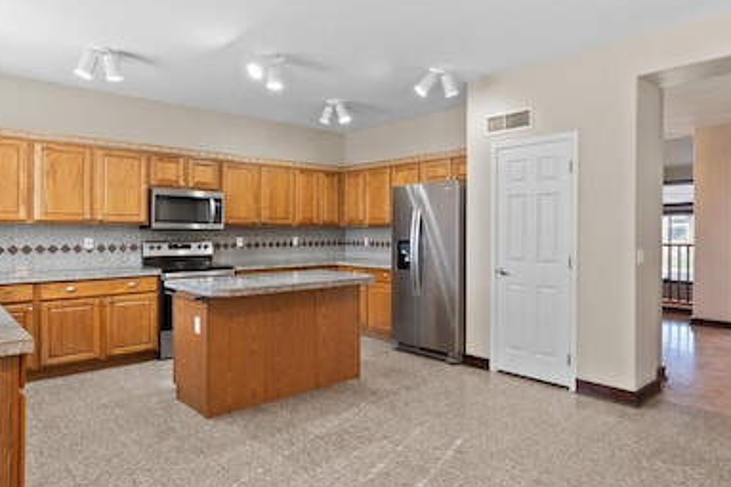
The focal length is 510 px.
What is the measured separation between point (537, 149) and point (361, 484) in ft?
9.90

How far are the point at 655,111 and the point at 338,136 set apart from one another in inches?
173

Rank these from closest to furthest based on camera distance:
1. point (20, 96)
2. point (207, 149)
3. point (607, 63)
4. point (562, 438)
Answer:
point (562, 438), point (607, 63), point (20, 96), point (207, 149)

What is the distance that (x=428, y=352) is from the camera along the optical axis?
17.5ft

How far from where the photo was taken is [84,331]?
4.83 metres

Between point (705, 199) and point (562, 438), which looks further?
point (705, 199)

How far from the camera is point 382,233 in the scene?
23.0ft

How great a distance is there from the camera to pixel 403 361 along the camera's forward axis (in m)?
5.10

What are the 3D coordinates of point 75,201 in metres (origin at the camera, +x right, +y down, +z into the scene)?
(-2.76, -0.41, 5.08)

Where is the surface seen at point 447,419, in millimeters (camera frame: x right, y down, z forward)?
(581, 1204, 3511)

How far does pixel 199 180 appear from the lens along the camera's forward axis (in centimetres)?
586

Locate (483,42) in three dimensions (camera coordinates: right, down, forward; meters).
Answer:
(0.93, -1.55, 3.83)

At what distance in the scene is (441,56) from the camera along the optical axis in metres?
4.14

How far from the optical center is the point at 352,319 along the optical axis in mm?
4416

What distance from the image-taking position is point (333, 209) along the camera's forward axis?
7.16 m

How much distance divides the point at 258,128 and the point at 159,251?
1.95m

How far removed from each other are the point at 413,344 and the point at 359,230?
2.40 meters

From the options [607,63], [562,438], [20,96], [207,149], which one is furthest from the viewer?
[207,149]

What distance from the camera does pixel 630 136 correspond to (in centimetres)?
368

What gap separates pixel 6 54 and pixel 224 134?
2.29 meters

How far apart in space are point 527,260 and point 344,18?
2.50 meters

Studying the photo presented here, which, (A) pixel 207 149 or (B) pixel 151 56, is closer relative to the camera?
(B) pixel 151 56
